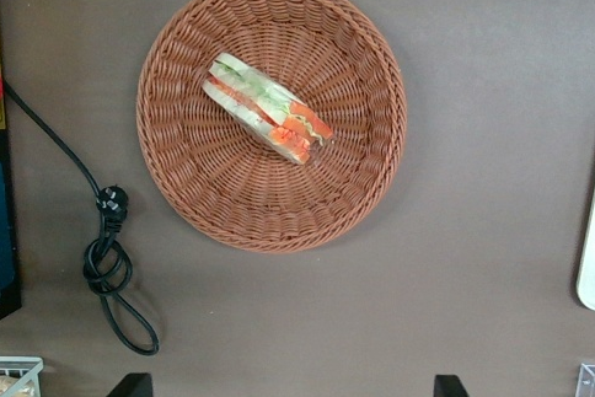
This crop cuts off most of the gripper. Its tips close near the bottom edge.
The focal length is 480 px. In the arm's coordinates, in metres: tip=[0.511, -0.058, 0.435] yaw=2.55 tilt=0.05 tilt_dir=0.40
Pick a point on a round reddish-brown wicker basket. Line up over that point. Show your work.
Round reddish-brown wicker basket: at (182, 167)
Spot straight below the gripper: (329, 201)
Error right in the image ≈ -0.172 m
Error up in the image ≈ 0.042 m
Image right, in the arm's axes = (cos(yaw), sin(yaw)) = (cos(2.55), sin(2.55)) = (-0.830, 0.558)
Image up, in the arm's axes = (-sin(yaw), cos(yaw)) = (-0.558, -0.830)
Move = error right * image right + error up * image up = -0.172 * (-0.830, 0.558) + 0.042 * (-0.558, -0.830) = (0.119, -0.131) m
Target = tip + move = (0.511, -0.058) + (0.119, -0.131) = (0.630, -0.189) m
Distance to move = sqrt(0.119^2 + (-0.131)^2) = 0.177 m
Lined up to begin with (within 0.02 m)? 0.177 >= 0.02, so no
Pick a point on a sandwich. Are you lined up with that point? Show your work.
Sandwich: at (268, 108)
Spot straight below the gripper: (329, 201)
Error right in the image ≈ -0.054 m
Error up in the image ≈ 0.104 m
Image right, in the arm's axes = (cos(yaw), sin(yaw)) = (cos(2.55), sin(2.55)) = (-0.830, 0.558)
Image up, in the arm's axes = (-sin(yaw), cos(yaw)) = (-0.558, -0.830)
Move = error right * image right + error up * image up = -0.054 * (-0.830, 0.558) + 0.104 * (-0.558, -0.830) = (-0.013, -0.116) m
Target = tip + move = (0.511, -0.058) + (-0.013, -0.116) = (0.498, -0.174) m
Distance to move = sqrt((-0.013)^2 + (-0.116)^2) = 0.117 m
Lined up (within 0.02 m)? 0.117 >= 0.02, so no
